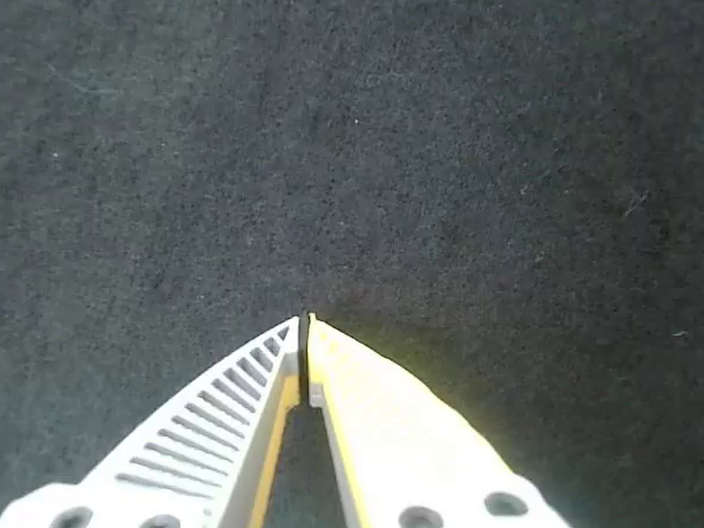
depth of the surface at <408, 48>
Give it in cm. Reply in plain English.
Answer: 13.8 cm.
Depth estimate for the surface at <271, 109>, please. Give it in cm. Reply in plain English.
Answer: It's about 13.7 cm away.
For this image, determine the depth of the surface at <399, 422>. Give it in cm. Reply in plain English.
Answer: That's 9.0 cm.
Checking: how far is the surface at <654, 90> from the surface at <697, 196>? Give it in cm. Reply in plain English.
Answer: About 2.9 cm.
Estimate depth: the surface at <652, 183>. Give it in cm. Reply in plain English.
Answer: 13.7 cm, roughly.
